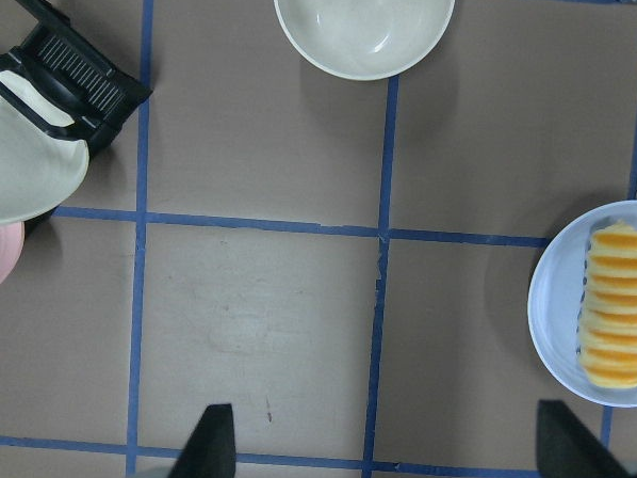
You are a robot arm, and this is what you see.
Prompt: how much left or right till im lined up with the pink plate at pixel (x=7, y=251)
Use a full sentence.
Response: I need to move sideways to line up with the pink plate at pixel (x=7, y=251), and the move is 32.7cm to the left.

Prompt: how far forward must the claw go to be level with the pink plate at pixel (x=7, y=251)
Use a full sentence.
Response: Measured along the approach axis, the fingertips are short of the pink plate at pixel (x=7, y=251) by 29.8cm.

